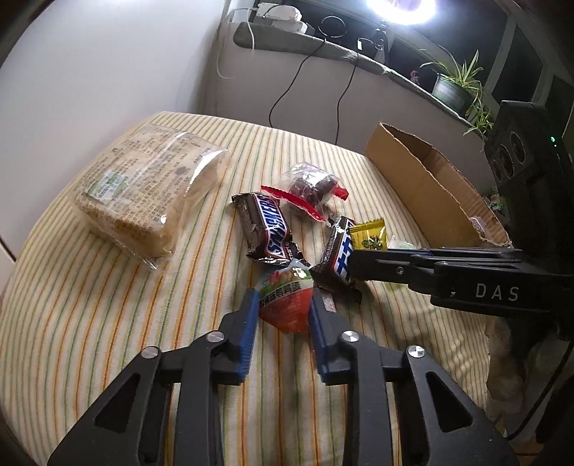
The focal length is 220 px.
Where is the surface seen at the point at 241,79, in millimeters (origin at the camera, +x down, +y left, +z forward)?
(-427, 111, 471)

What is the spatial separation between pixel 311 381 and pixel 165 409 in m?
0.078

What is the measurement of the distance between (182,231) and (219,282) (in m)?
0.048

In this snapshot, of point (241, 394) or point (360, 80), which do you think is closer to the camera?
point (241, 394)

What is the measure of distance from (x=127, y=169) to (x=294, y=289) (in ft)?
0.438

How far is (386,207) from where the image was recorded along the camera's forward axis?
24.3 cm

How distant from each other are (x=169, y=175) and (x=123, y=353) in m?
0.114

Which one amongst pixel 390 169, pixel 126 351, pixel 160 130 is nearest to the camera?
pixel 126 351

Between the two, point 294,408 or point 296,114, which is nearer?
point 294,408

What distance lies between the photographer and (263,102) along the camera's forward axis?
0.520 meters

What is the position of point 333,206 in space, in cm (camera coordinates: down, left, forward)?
(-3.1, -5.0, 21.1)

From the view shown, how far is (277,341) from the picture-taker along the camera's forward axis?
11.3 cm

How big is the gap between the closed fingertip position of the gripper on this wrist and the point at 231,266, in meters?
0.037

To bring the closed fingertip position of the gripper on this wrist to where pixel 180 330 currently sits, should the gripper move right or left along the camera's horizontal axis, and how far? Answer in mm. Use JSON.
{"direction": "left", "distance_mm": 54}

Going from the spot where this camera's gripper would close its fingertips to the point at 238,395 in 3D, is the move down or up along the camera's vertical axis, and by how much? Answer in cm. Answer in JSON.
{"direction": "down", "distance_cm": 4.3}

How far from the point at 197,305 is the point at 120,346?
2.06 inches

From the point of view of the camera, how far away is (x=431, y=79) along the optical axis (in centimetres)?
83.5

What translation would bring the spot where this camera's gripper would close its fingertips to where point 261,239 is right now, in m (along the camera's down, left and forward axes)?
(-0.034, 0.013, 0.004)

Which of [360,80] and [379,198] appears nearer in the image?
[379,198]

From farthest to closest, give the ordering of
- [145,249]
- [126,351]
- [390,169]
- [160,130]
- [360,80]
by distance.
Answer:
1. [360,80]
2. [390,169]
3. [160,130]
4. [145,249]
5. [126,351]

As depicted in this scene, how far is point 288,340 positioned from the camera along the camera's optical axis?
0.115 meters

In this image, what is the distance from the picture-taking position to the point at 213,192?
0.584 feet

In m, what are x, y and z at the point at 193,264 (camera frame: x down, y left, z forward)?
(0.017, 0.056, 0.130)

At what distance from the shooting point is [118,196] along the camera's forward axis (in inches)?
4.14

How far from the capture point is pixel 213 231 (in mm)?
151

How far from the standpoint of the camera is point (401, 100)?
1.603 feet

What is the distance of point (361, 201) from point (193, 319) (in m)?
0.203
